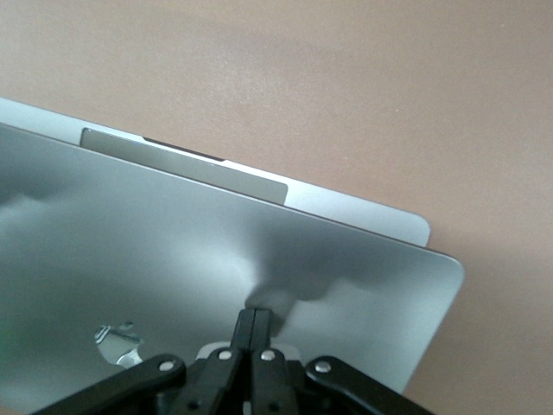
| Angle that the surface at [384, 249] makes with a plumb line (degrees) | 82 |
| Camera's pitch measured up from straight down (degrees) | 9 |
